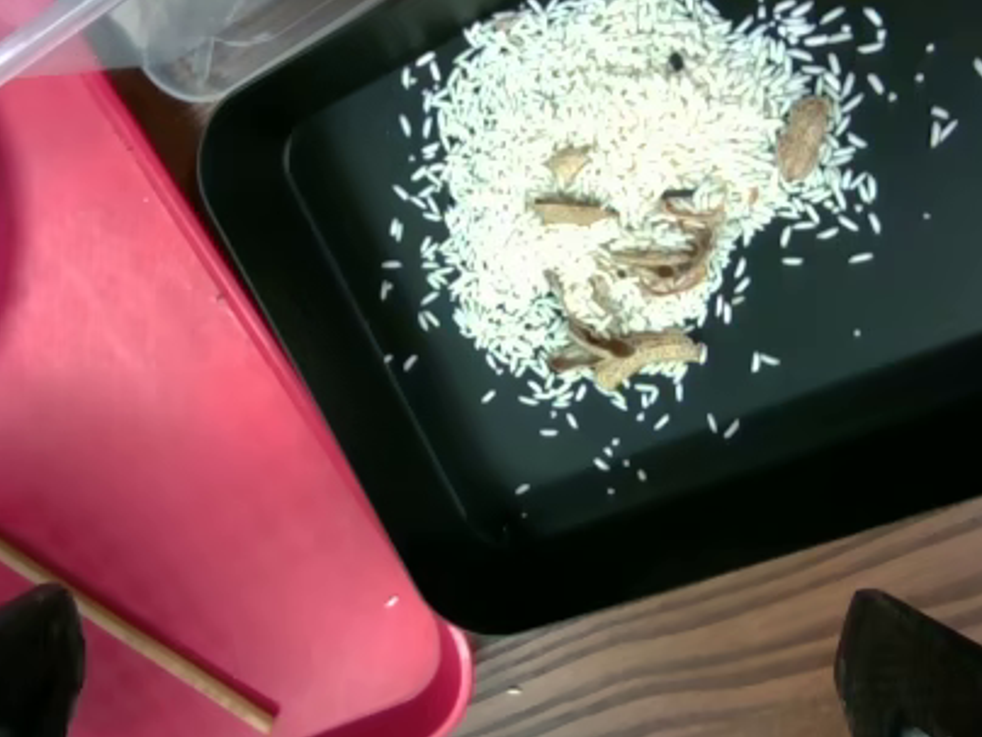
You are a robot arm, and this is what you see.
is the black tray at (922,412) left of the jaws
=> no
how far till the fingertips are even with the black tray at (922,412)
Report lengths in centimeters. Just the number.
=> 14.2
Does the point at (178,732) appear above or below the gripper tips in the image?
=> below
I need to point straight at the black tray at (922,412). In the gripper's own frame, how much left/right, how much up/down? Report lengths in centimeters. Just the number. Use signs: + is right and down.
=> (14.4, 5.2)
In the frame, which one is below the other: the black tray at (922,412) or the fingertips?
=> the fingertips
